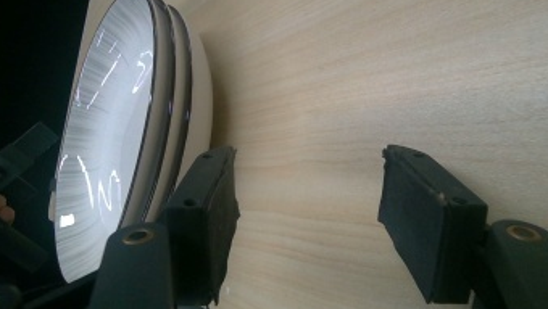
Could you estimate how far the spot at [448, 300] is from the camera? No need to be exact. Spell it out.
Seven centimetres

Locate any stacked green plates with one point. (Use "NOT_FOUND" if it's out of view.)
NOT_FOUND

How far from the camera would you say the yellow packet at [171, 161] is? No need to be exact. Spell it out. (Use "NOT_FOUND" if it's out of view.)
NOT_FOUND

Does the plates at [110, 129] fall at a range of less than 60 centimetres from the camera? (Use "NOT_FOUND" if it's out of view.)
Yes

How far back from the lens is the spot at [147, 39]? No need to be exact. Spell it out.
Twenty-five centimetres

